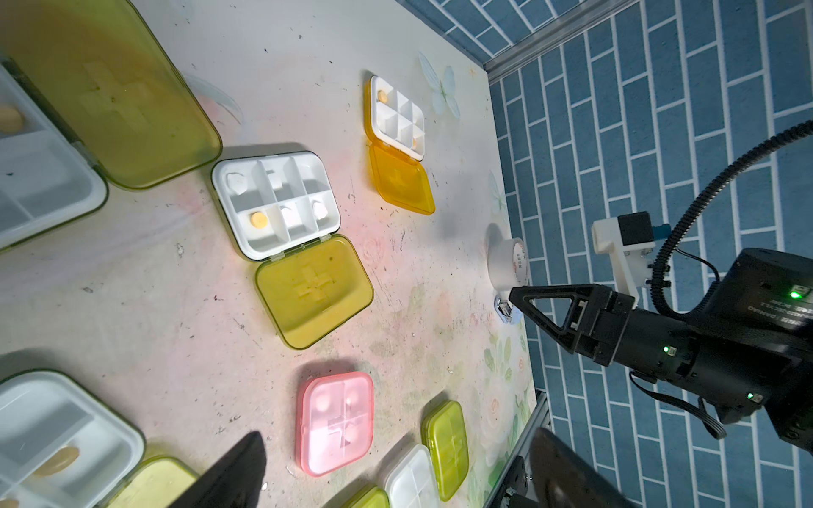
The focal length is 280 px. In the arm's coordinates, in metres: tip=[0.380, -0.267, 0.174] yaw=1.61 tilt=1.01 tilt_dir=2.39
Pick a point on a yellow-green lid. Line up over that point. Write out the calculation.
Yellow-green lid: at (86, 50)
Spot straight below the gripper: (225, 377)
Error right in the image ≈ -0.089 m
Error up in the image ≈ 0.177 m
Image right, in the arm's axes = (cos(yaw), sin(yaw)) = (cos(1.61), sin(1.61)) = (-0.039, 0.999)
Image up, in the arm's axes = (-sin(yaw), cos(yaw)) = (-0.999, -0.039)
Move = error right × image right + error up × image up = -0.089 × (-0.039, 0.999) + 0.177 × (-0.999, -0.039) = (-0.173, -0.096) m
Target = tip + move = (0.380, -0.267) + (-0.173, -0.096) = (0.207, -0.363) m
Distance to move = √((-0.173)² + (-0.096)²) = 0.198 m
Lined up before the move (within 0.02 m)? 0.198 ≥ 0.02, so no
